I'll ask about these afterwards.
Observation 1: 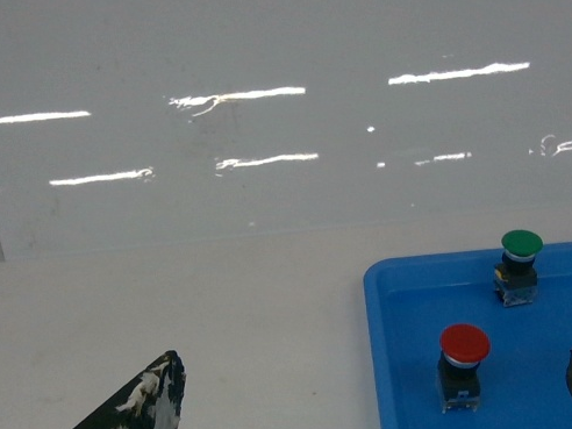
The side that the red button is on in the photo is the right.
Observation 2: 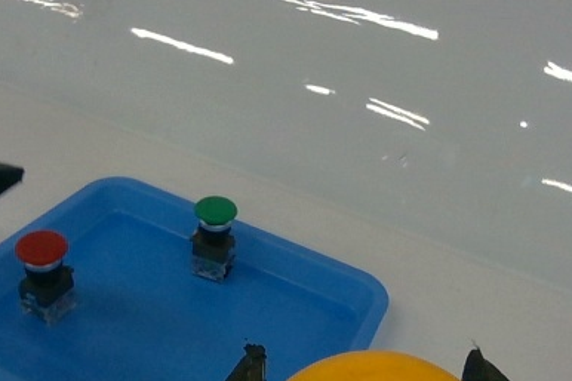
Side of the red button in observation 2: left.
